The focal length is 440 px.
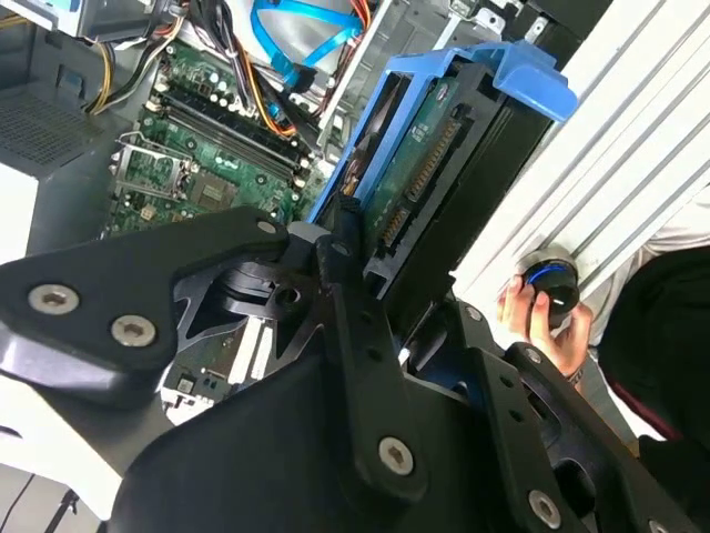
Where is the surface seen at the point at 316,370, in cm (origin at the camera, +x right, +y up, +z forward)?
(-0.7, -2.0, 8.2)

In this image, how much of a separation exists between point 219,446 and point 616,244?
54.2 centimetres

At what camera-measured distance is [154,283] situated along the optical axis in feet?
0.254

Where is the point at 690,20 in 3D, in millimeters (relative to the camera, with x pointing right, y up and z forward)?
(293, 212, 379)

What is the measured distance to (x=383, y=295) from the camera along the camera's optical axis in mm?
123

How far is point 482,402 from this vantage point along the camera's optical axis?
87 millimetres

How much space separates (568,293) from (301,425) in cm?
46.7

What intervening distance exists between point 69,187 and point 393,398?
37.6cm

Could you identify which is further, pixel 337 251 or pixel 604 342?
pixel 604 342

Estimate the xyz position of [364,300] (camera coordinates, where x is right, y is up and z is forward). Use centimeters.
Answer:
(0.2, -0.8, 9.6)

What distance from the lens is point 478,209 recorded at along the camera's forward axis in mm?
113

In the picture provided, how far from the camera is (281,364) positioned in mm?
102

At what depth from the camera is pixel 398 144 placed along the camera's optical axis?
0.143 m

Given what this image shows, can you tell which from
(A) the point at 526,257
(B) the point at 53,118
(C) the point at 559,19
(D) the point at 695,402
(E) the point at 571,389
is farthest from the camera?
(D) the point at 695,402

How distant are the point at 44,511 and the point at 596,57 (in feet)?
6.442

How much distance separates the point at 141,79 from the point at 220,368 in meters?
0.282

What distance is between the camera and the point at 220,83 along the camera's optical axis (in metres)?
0.392

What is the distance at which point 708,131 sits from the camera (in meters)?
0.427

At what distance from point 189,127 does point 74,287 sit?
1.272 feet

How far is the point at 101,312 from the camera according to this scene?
0.067 m

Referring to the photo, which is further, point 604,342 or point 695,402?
point 604,342

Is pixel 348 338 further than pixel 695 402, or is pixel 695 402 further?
pixel 695 402

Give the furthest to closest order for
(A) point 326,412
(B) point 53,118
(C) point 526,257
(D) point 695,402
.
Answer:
1. (D) point 695,402
2. (C) point 526,257
3. (B) point 53,118
4. (A) point 326,412
